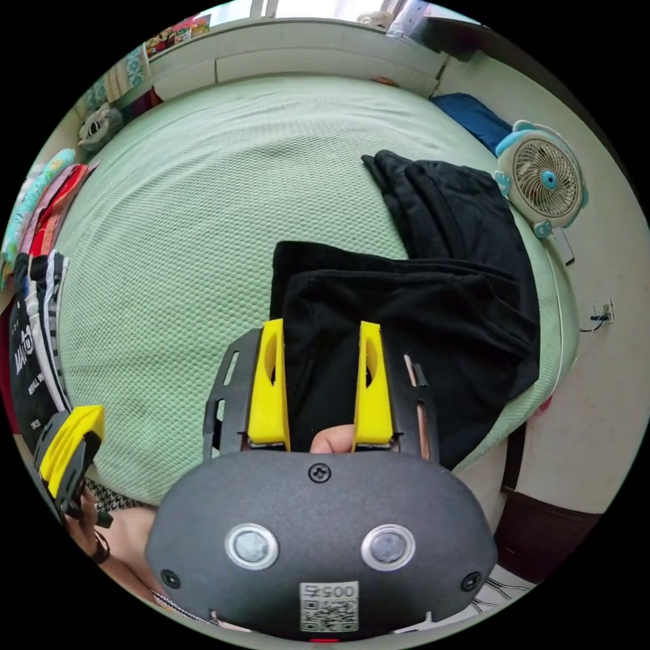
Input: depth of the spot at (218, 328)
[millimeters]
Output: 177 mm.
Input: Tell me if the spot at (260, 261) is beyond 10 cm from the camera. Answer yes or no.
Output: Yes.
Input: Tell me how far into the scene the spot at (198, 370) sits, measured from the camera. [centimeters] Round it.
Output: 17 cm.
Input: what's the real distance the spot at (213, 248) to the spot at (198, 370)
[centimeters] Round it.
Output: 14 cm.
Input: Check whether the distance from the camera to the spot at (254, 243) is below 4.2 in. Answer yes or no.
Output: No.
